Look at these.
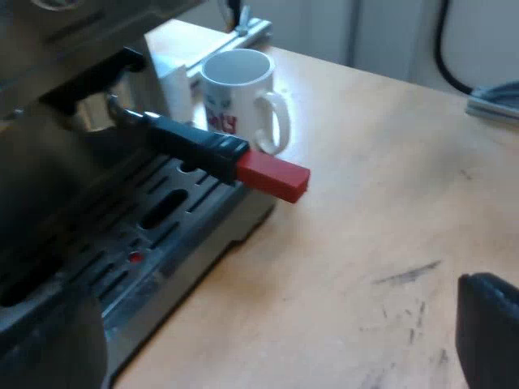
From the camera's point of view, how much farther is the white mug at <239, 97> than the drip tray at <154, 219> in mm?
approximately 88 millimetres

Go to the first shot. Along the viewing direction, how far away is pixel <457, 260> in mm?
approximately 455 millimetres

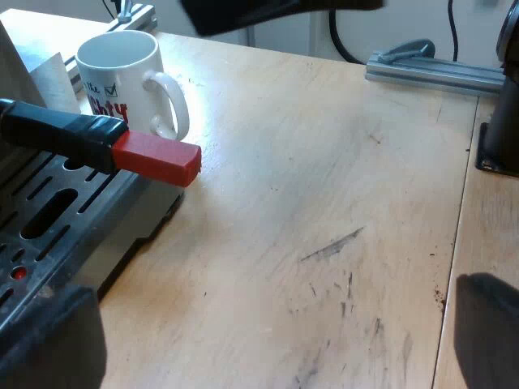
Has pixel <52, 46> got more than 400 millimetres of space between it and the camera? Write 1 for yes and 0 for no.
1

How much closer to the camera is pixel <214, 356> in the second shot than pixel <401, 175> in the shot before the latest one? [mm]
193 millimetres

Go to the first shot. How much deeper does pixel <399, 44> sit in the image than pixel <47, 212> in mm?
approximately 965 millimetres

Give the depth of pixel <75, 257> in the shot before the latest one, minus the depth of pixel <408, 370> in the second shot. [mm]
58 millimetres

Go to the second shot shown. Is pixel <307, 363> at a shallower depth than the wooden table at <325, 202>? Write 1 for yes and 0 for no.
1

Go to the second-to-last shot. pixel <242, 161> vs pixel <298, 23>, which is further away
pixel <298, 23>

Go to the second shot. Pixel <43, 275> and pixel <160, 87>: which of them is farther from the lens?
pixel <160, 87>

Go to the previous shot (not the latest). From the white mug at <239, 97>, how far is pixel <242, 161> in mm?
approximately 218 millimetres

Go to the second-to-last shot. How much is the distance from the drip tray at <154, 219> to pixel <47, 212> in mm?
approximately 89 millimetres

